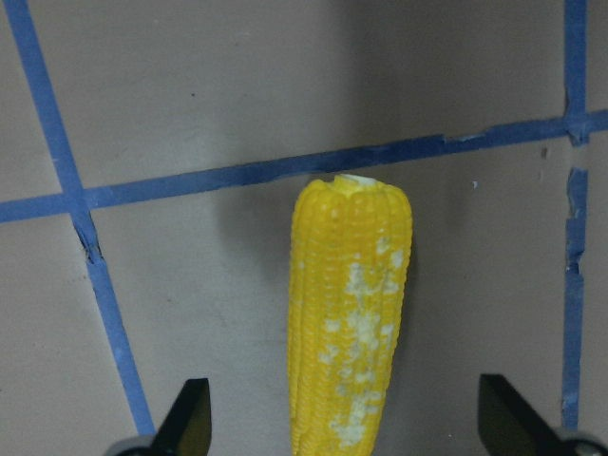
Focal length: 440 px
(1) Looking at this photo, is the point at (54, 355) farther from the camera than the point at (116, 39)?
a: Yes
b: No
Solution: a
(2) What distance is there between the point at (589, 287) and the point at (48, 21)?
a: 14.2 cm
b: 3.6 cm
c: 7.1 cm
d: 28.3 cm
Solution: d
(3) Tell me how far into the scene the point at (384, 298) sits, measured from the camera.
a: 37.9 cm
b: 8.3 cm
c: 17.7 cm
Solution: c
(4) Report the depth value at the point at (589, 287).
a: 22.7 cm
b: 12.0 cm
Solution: a
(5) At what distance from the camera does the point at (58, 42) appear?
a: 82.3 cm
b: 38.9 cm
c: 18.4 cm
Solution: c
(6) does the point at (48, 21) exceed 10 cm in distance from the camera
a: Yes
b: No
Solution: a
